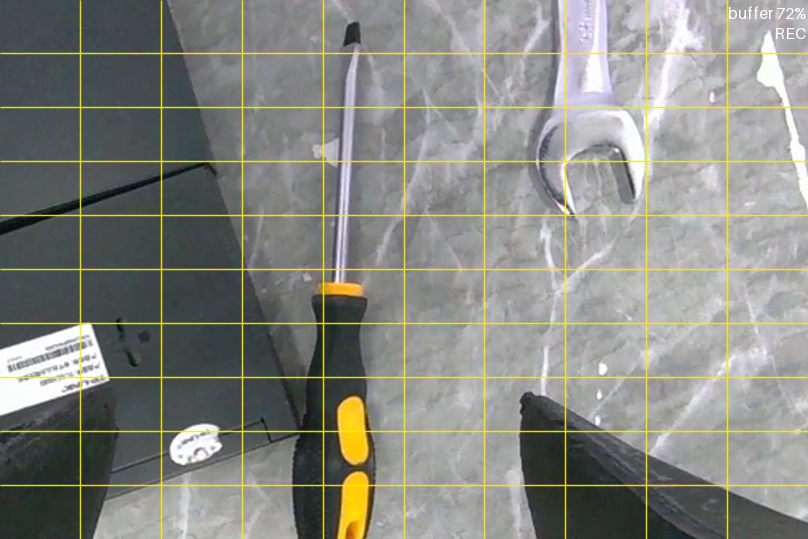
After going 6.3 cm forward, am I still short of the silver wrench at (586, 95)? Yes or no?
Yes
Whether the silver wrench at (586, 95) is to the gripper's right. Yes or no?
Yes
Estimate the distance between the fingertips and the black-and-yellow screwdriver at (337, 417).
Around 9.7 cm, I'd say.
